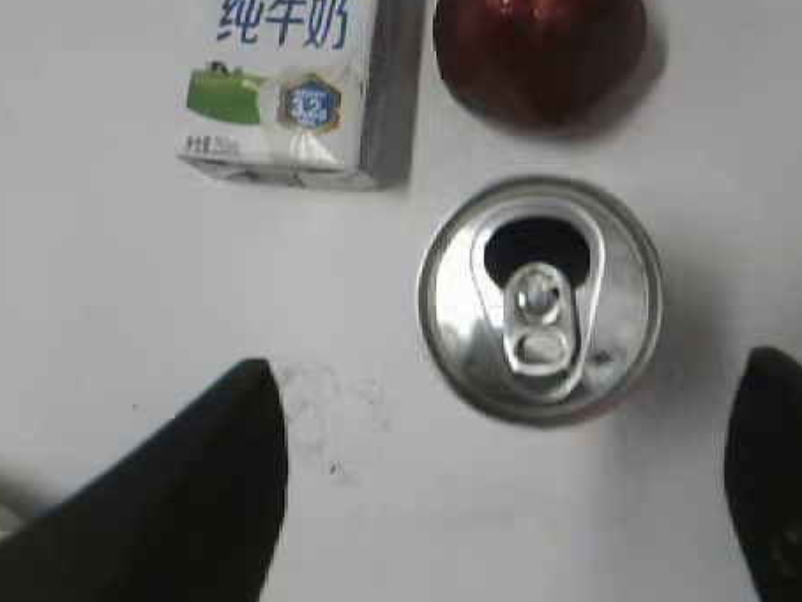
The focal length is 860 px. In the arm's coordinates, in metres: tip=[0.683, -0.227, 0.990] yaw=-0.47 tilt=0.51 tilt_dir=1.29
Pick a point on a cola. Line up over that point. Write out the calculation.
Cola: pixel (539, 297)
Going straight down, the gripper lands at: (533, 389)
Offset right in the picture ≈ 0.002 m
Offset up in the picture ≈ 0.019 m
Picture right, in the arm's axes = (cos(yaw), sin(yaw)) = (cos(-0.47), sin(-0.47)) = (0.892, -0.453)
Picture up, in the arm's axes = (-sin(yaw), cos(yaw)) = (0.453, 0.892)
Move = offset right · picture right + offset up · picture up = 0.002 · (0.892, -0.453) + 0.019 · (0.453, 0.892) = (0.010, 0.016) m
New position = tip + move = (0.683, -0.227) + (0.010, 0.016) = (0.693, -0.211) m
Length of the move = √(0.010² + 0.016²) = 0.019 m
Lined up already (within 0.02 m)? 0.019 < 0.02, so yes
